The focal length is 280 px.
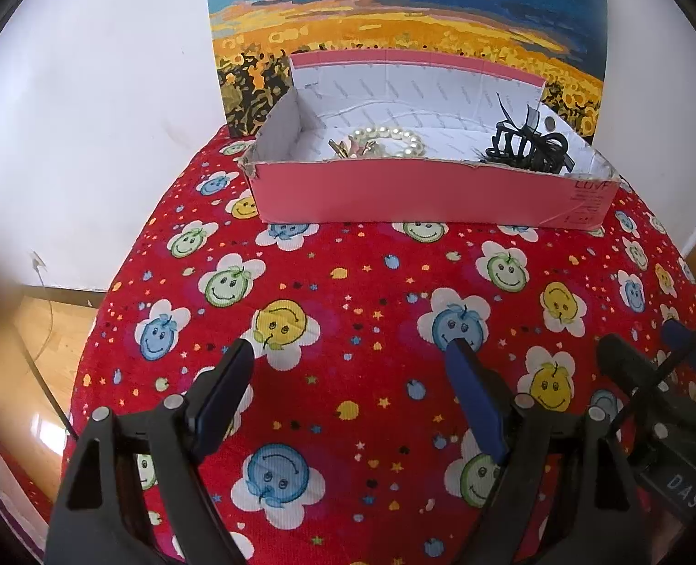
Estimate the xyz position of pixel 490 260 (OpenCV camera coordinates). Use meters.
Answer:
(0.084, -0.012, 0.151)

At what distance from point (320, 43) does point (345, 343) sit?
28.2 cm

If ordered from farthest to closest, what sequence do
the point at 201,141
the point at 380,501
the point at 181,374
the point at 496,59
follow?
the point at 201,141 > the point at 496,59 > the point at 181,374 > the point at 380,501

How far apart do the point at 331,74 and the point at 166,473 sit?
0.306m

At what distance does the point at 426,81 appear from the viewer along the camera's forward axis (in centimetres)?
22.2

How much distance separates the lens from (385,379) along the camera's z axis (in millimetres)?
118

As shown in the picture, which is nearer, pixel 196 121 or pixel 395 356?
pixel 395 356

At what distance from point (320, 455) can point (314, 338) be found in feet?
0.181

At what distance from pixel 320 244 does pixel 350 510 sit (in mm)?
140

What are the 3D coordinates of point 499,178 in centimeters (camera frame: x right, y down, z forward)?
(8.7, -5.9, 13.6)

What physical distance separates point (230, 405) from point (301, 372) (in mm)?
42

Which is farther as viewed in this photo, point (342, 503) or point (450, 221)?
point (450, 221)

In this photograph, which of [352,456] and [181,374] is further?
[181,374]

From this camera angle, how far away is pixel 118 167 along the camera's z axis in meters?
0.352

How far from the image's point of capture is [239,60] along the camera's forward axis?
216 mm

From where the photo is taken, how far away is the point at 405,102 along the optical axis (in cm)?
24.7

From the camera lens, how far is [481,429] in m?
0.071

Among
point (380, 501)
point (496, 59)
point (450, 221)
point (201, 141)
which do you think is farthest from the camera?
point (201, 141)

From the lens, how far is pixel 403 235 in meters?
0.168

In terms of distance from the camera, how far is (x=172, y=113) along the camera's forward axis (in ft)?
0.970

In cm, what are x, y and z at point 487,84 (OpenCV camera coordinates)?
(14.5, -20.3, 21.1)

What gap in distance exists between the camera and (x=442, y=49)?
20.4 centimetres

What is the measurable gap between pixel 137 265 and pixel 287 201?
124 millimetres
